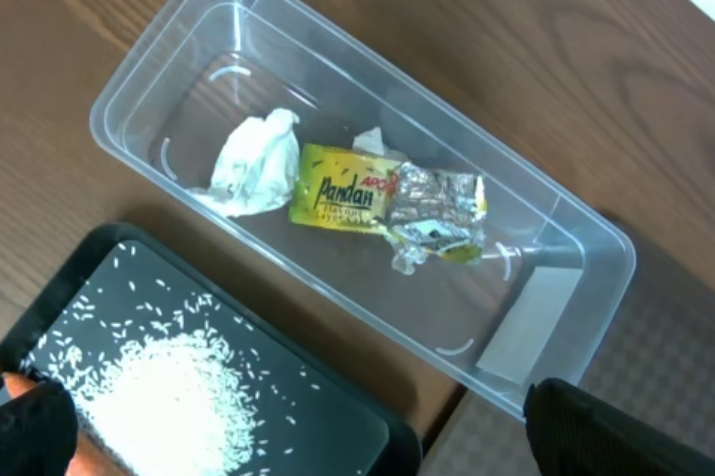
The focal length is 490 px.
Q1. Could you tell me how far to the left or right the white tissue located at (255, 167) is from the fingers? I need it in metres.
A1. 0.028 metres to the left, more or less.

Q2. How far ahead, along the approach direction, is the white tissue located at (255, 167) from the gripper fingers? I need it in metres.
A2. Roughly 0.241 metres.

